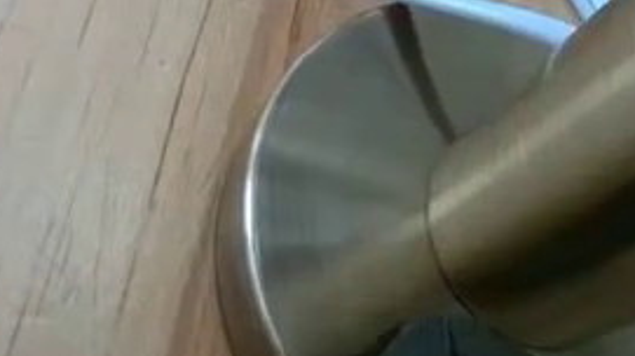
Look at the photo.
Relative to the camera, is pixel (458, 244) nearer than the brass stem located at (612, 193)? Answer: no
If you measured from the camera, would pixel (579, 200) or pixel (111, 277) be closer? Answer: pixel (579, 200)
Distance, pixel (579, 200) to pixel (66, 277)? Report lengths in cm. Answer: 7.2
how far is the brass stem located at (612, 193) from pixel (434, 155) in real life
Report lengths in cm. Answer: 3.9
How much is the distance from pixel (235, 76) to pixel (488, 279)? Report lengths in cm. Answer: 5.8
